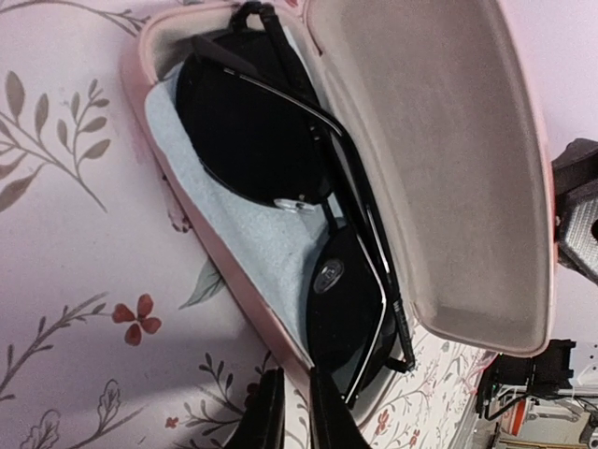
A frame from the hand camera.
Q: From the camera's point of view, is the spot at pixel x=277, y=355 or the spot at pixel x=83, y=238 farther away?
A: spot at pixel x=277, y=355
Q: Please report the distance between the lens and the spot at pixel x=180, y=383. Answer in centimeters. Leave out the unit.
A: 7.6
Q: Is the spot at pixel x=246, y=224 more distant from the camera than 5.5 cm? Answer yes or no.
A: yes
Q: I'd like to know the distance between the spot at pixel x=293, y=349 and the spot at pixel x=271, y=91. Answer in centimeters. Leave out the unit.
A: 8.2
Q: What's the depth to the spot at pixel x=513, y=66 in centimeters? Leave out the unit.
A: 7.5
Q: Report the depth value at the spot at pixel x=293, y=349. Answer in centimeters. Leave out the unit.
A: 9.9
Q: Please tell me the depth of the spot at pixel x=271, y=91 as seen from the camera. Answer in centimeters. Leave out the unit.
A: 9.1
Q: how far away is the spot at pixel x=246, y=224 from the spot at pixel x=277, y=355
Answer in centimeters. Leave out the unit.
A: 4.6
